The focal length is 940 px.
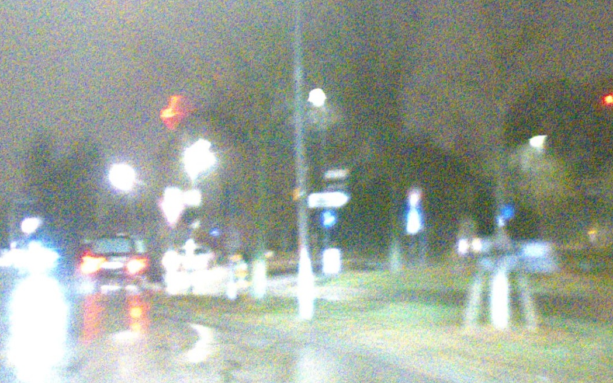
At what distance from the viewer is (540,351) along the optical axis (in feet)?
39.5

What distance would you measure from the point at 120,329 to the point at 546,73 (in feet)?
72.0

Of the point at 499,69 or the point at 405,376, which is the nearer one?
the point at 405,376

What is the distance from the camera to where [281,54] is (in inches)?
892

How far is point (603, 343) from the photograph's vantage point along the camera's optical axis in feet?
41.8

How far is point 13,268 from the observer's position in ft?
262

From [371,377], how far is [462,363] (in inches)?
42.5

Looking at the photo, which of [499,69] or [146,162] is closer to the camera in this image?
[499,69]

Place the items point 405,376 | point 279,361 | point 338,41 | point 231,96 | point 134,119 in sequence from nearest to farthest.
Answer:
point 405,376 < point 279,361 < point 338,41 < point 231,96 < point 134,119

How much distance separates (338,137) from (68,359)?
23929mm

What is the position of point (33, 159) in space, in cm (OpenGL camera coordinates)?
(-1550, 171, -5431)

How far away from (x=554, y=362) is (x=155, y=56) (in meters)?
13.4

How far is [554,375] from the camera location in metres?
9.83

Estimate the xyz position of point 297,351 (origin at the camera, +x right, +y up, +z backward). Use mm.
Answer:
(-128, -2249, -13801)

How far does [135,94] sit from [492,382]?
16190mm

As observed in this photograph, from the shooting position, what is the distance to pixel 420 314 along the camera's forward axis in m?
18.0

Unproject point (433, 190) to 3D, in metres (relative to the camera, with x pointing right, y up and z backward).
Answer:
(6.31, 0.06, -46.57)

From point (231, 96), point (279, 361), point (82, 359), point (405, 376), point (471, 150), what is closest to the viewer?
point (405, 376)

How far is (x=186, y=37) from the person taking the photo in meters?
21.8

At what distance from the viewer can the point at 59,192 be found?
2151 inches

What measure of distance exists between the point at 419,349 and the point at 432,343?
0.80 metres

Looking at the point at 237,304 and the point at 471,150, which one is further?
the point at 237,304

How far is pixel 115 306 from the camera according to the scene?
32.4 metres
